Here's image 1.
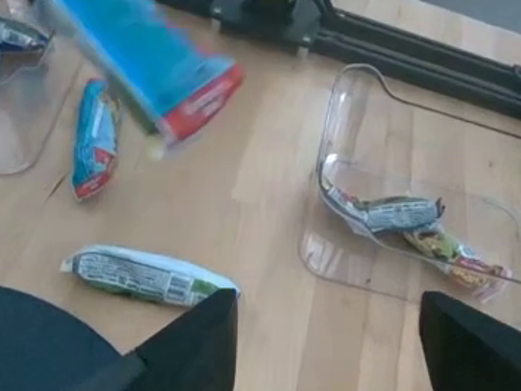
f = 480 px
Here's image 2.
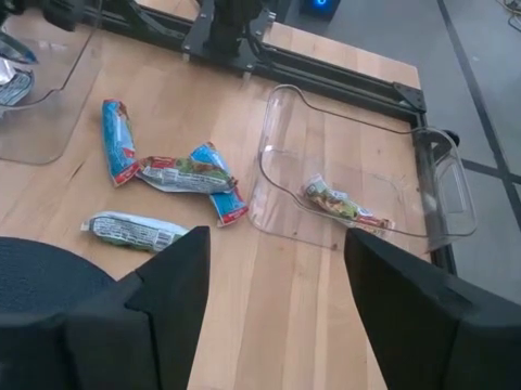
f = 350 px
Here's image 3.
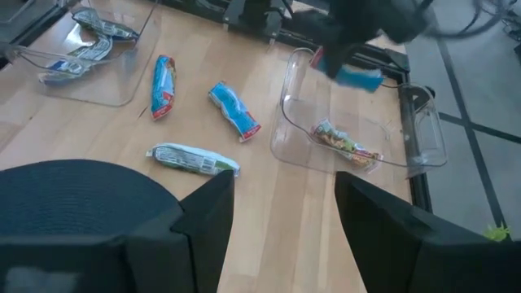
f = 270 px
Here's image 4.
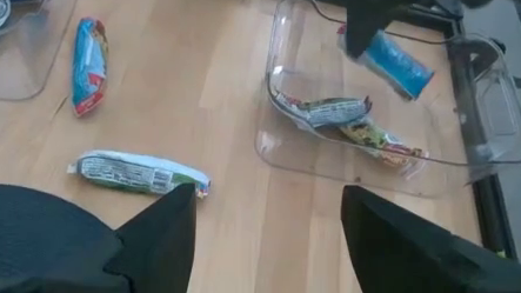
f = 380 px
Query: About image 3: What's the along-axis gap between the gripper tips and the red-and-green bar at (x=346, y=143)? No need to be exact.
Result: roughly 34 centimeters
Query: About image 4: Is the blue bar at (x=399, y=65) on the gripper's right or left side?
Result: right
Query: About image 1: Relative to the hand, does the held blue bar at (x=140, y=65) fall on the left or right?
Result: left
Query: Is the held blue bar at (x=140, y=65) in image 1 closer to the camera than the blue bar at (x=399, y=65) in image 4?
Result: yes
